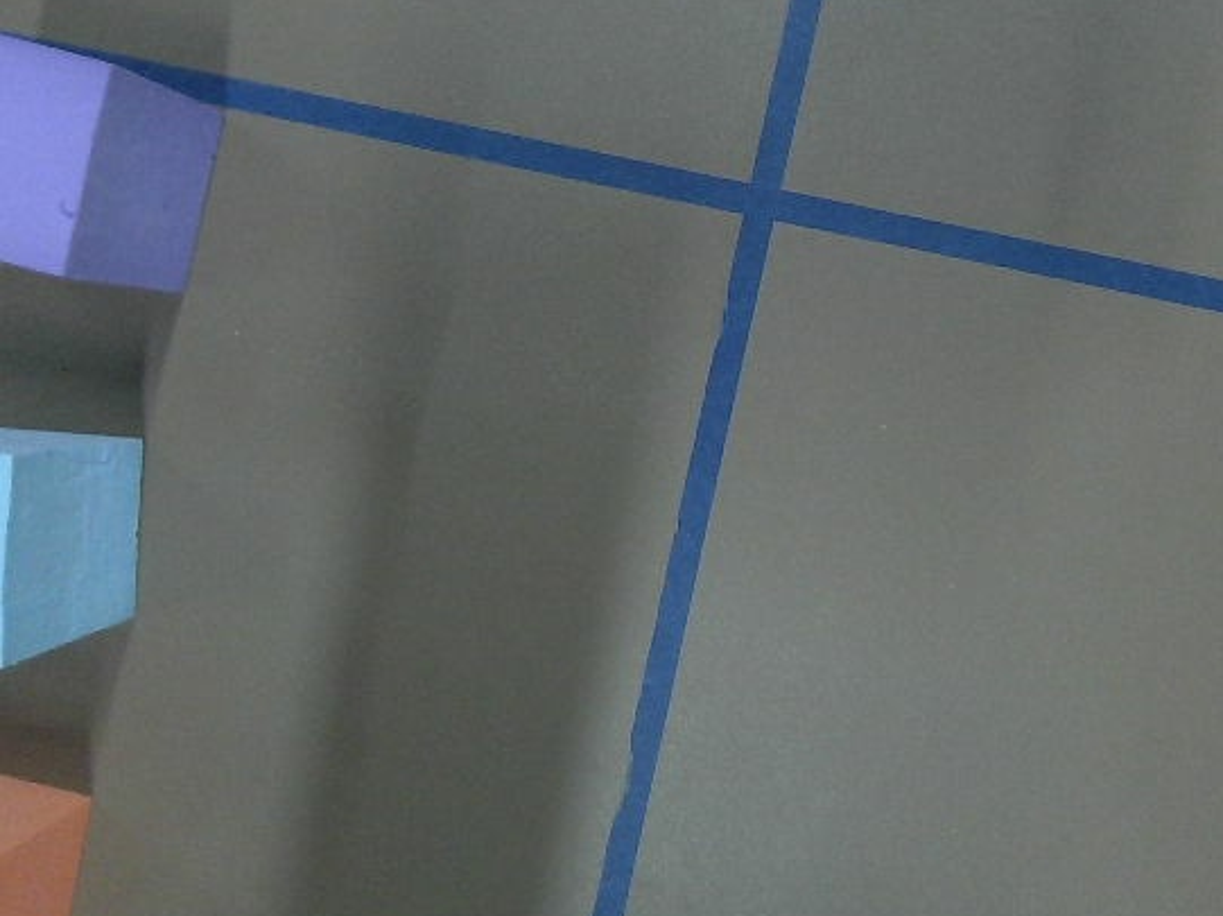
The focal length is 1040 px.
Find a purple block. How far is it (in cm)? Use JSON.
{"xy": [107, 152], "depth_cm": 29.1}
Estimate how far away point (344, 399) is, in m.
0.345
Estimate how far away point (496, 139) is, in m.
0.341
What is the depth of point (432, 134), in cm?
34.1
